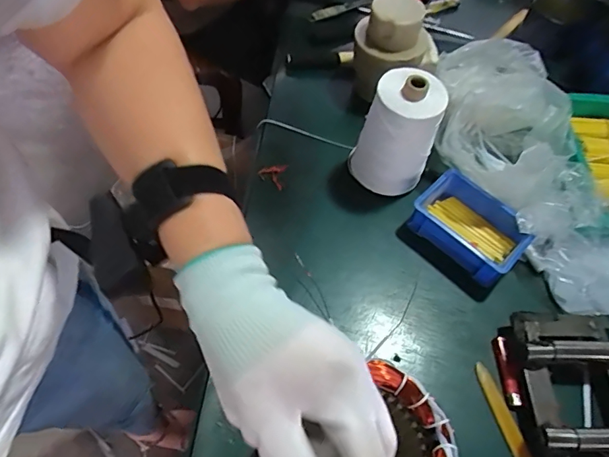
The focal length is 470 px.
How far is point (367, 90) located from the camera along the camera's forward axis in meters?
0.778

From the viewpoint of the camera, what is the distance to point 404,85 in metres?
0.579

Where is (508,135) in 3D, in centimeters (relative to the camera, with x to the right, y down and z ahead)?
(30.6, -13.9, 70.9)

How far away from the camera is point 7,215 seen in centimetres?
33.7

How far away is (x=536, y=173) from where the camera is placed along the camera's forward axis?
2.049 ft

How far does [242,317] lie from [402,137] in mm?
405

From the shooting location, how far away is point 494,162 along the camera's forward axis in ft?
2.363

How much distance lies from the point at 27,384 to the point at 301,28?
0.755 meters

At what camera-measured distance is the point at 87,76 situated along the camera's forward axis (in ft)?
1.050

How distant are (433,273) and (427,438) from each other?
11.22 inches

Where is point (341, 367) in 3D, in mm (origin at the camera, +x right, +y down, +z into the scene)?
(19, 72, 244)

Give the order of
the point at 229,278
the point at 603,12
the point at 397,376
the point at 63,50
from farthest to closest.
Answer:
1. the point at 603,12
2. the point at 397,376
3. the point at 63,50
4. the point at 229,278

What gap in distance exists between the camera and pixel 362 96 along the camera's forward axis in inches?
30.99

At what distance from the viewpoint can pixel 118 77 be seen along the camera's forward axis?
0.305 meters

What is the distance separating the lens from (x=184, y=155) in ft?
0.985

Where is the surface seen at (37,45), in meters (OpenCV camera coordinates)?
(-0.186, -0.128, 0.330)

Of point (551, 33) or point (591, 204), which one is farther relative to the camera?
point (551, 33)

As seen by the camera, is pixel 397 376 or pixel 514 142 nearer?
pixel 397 376

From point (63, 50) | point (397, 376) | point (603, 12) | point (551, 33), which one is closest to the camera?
point (63, 50)

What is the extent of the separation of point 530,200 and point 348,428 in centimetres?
49.9

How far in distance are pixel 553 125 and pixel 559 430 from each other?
41.1 centimetres

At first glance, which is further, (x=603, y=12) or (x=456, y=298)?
(x=603, y=12)

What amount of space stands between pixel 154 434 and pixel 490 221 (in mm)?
873
